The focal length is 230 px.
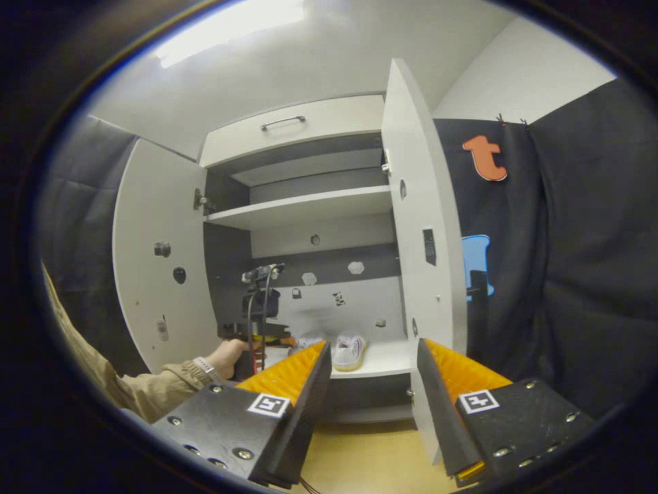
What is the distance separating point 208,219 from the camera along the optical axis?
0.522 meters

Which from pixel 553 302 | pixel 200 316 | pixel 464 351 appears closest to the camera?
pixel 464 351

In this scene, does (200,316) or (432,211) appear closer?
(432,211)

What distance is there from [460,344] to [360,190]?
0.394 meters

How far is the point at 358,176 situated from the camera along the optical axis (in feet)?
2.290

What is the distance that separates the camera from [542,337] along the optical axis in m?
0.570

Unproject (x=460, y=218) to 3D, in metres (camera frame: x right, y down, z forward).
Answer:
(0.510, -0.132, 0.742)

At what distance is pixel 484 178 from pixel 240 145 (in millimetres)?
884

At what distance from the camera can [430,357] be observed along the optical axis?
104mm

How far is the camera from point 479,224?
707mm

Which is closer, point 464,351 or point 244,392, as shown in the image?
point 244,392

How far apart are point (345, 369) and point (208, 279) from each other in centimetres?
42.0

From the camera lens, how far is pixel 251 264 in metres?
0.760

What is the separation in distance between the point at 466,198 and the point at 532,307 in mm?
639

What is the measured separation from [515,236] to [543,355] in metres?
0.737

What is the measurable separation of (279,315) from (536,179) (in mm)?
1238

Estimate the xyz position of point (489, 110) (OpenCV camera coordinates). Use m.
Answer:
(0.969, -1.048, 0.883)

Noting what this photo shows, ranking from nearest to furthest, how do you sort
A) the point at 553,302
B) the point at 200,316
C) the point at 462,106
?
1. the point at 200,316
2. the point at 553,302
3. the point at 462,106

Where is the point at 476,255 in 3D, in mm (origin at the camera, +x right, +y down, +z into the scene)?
(565, 36, 709)

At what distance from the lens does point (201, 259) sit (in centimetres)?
47.8

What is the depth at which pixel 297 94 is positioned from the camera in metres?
1.202

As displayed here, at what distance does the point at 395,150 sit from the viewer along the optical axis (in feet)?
1.010

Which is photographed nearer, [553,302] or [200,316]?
[200,316]
